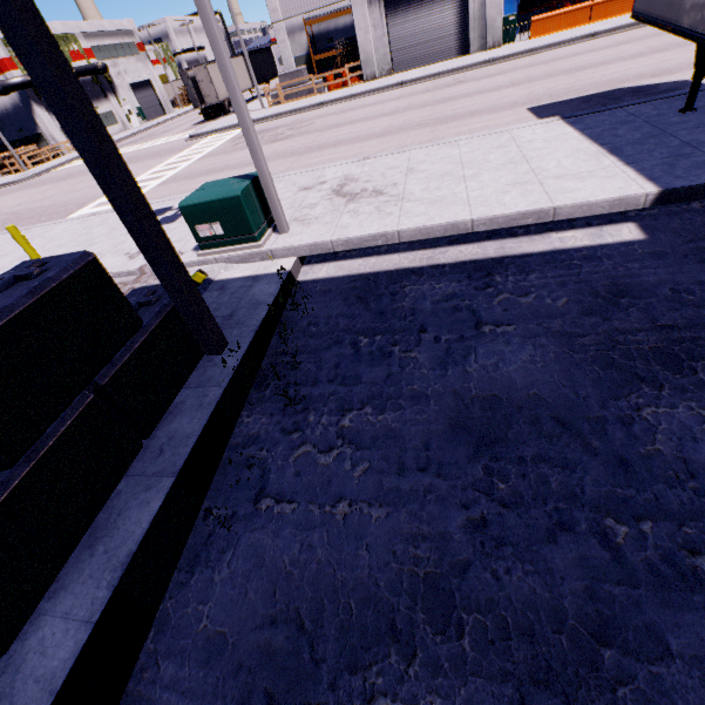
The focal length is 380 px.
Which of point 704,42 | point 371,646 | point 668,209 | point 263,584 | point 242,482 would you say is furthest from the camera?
point 704,42

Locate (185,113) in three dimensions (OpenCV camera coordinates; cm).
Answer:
(-2234, -3213, 4959)

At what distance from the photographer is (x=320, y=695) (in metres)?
2.88

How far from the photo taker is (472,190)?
7126 millimetres

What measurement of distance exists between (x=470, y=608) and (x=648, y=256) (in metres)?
5.26

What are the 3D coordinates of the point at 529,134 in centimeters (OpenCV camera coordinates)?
(425, -525, 890)

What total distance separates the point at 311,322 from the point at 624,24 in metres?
25.2

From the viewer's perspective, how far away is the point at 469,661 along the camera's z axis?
2815 mm

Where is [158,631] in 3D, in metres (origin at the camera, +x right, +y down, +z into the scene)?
(-1.75, 2.52, 3.45)

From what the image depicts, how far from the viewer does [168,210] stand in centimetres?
1131

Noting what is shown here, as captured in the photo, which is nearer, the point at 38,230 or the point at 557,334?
the point at 557,334

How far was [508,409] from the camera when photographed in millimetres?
4166

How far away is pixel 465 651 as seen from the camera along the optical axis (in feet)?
9.37

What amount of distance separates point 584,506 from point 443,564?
1344 mm

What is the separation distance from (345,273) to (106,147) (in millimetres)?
4012

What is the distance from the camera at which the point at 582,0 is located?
27.0 m

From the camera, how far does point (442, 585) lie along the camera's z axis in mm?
3177

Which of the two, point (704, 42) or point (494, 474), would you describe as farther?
point (704, 42)

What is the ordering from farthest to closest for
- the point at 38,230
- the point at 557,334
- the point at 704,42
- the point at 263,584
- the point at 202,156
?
the point at 202,156 > the point at 38,230 > the point at 704,42 > the point at 557,334 > the point at 263,584

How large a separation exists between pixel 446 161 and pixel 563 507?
8041 millimetres

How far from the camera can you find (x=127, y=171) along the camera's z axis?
392 centimetres

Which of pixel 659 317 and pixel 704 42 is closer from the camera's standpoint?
pixel 659 317

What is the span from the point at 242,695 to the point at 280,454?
209 cm
